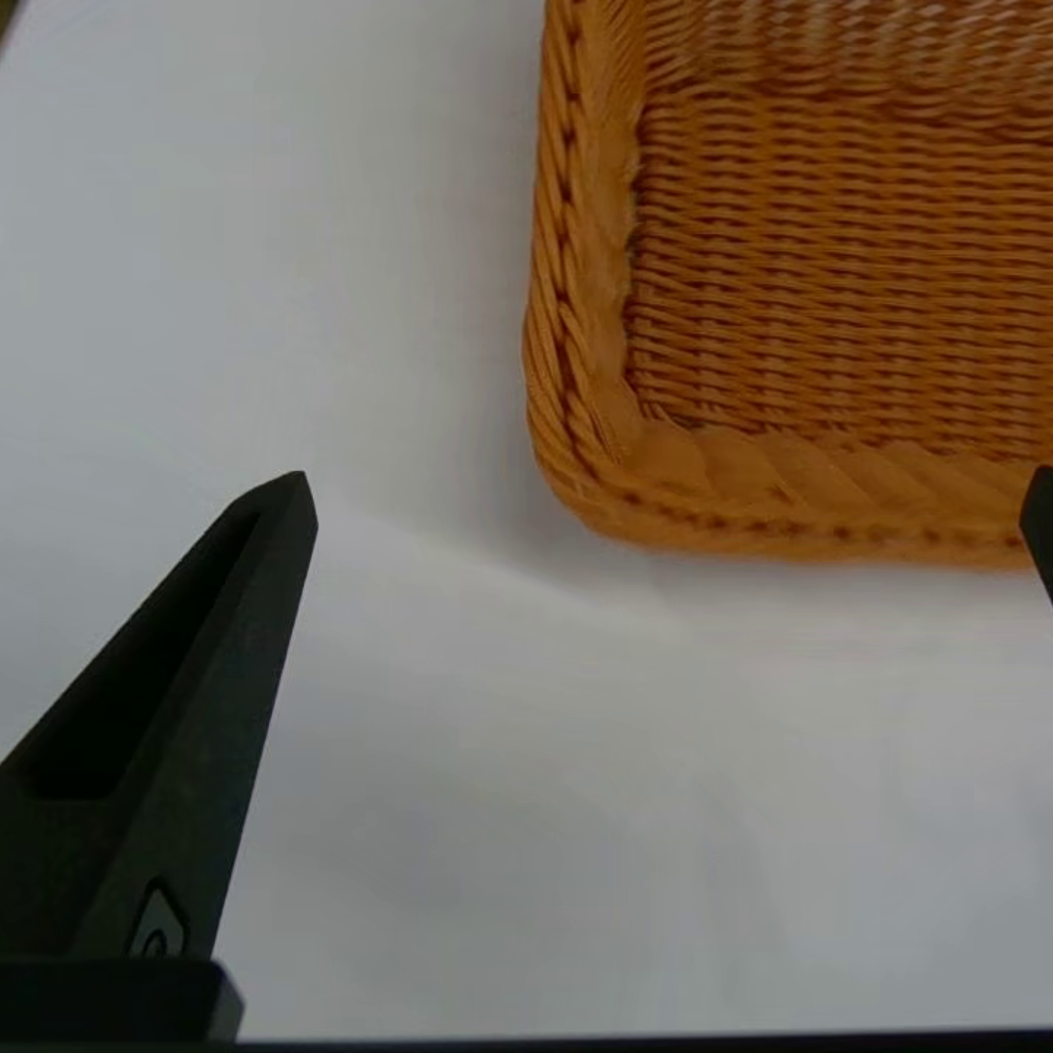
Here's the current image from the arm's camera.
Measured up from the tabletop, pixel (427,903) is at 0 millimetres.
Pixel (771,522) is 75 millimetres above the tabletop.
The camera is 326 millimetres above the tabletop.
